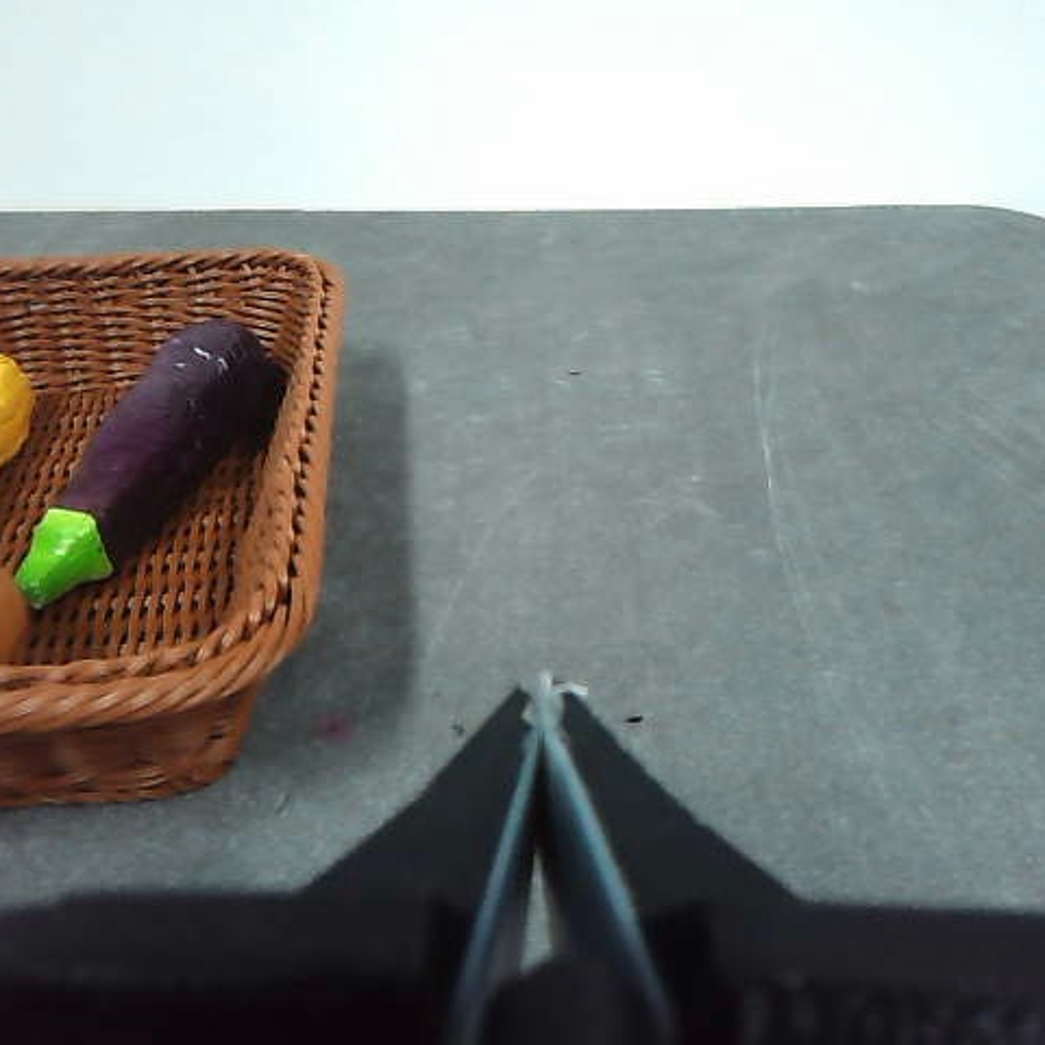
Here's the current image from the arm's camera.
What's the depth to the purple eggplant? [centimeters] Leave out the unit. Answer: 37.4
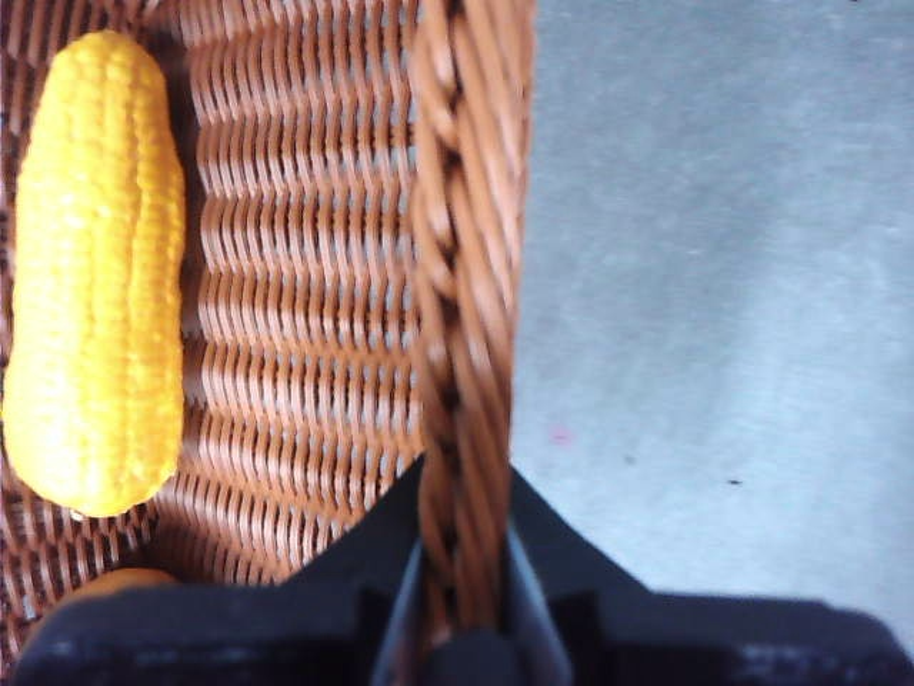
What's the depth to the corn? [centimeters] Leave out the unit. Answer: 18.8
